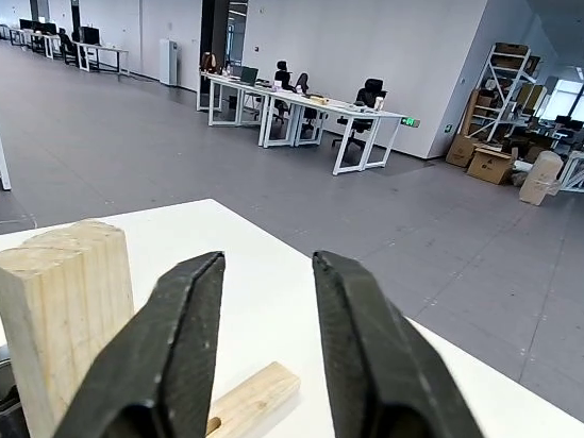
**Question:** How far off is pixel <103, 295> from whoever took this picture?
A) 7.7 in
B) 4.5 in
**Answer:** B) 4.5 in

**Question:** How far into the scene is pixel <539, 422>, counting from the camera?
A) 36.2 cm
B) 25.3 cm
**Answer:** A) 36.2 cm

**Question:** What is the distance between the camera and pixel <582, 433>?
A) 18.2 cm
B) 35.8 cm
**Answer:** B) 35.8 cm

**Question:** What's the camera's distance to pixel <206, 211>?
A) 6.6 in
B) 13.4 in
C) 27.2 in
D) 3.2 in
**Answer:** C) 27.2 in

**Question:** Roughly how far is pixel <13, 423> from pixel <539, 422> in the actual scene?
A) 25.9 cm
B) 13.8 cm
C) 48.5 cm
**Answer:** C) 48.5 cm

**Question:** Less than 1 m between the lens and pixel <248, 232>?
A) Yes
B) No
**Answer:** A) Yes

